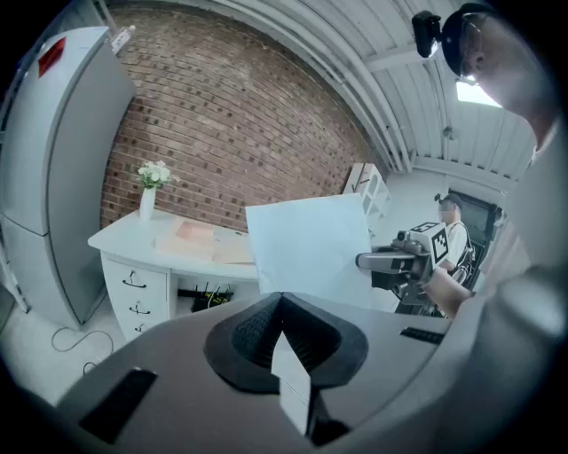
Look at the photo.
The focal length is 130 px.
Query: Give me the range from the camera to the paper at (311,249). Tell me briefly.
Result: I'd say 0.7 feet.
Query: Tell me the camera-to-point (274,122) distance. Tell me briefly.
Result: 3.1 feet or so.
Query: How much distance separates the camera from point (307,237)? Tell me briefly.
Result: It's roughly 0.7 feet from the lens.
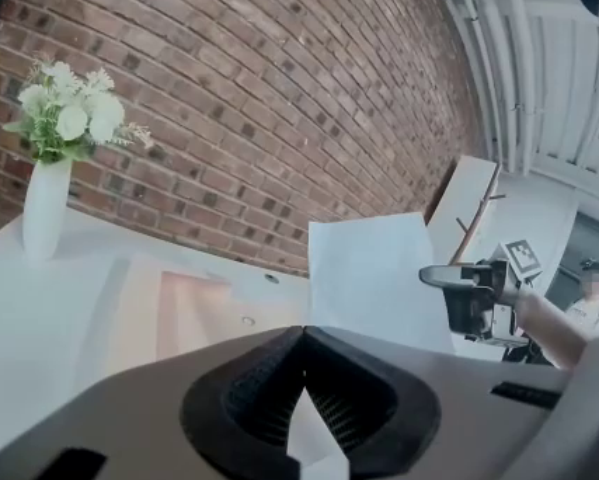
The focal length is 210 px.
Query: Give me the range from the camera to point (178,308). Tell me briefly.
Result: I'd say 1.3 feet.
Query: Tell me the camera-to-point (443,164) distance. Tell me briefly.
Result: 4.2 feet or so.
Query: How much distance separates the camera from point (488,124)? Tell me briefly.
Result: It's roughly 4.9 feet from the lens.
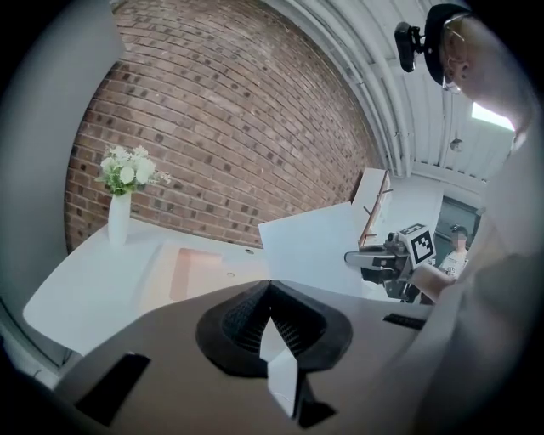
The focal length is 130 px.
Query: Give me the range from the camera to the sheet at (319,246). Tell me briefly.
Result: I'd say 0.9 feet.
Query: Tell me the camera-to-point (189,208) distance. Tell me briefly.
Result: 2.0 feet or so.
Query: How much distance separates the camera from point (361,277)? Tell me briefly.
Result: It's roughly 0.8 feet from the lens.
